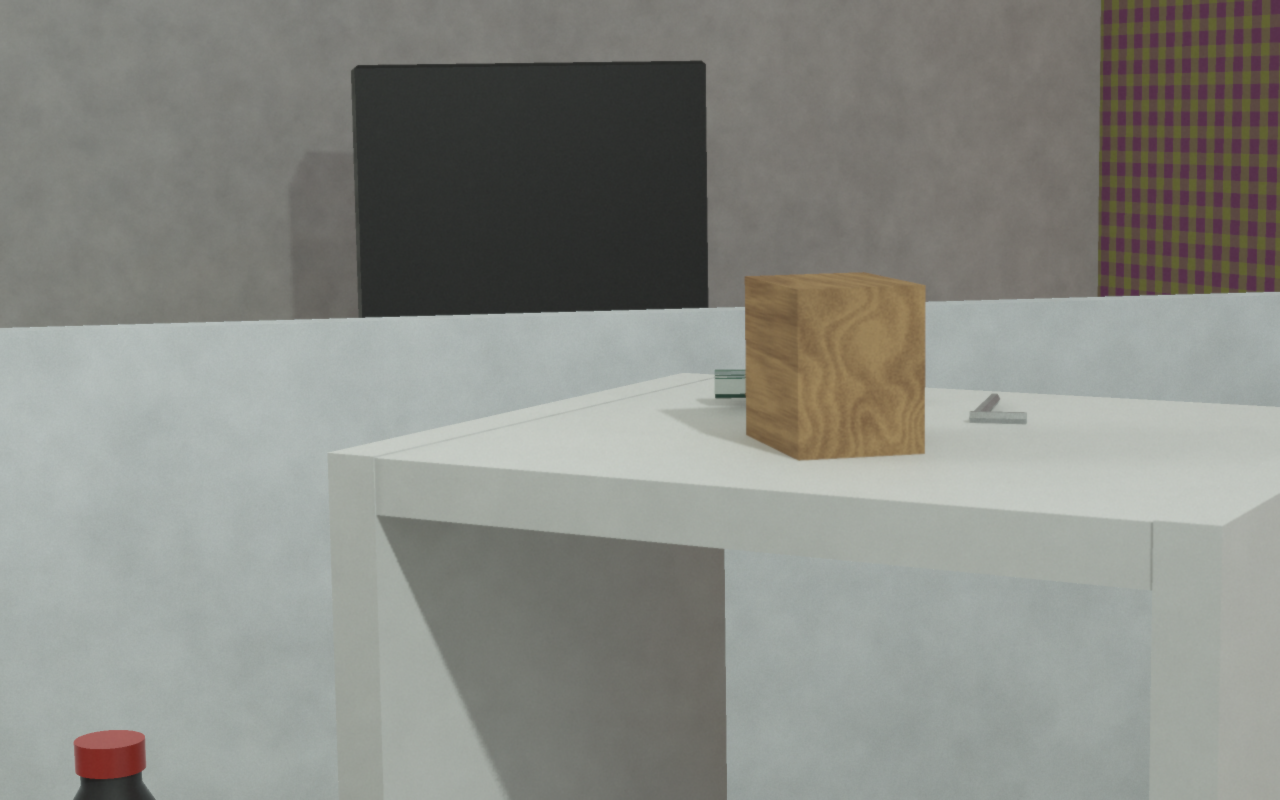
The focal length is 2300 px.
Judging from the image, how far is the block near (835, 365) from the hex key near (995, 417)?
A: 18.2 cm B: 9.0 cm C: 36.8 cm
B
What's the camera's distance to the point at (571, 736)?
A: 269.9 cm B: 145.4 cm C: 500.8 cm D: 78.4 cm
D
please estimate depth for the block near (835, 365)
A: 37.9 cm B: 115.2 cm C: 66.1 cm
C
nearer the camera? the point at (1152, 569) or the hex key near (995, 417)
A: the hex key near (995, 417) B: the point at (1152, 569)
B
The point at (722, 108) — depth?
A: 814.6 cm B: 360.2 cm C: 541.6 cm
B
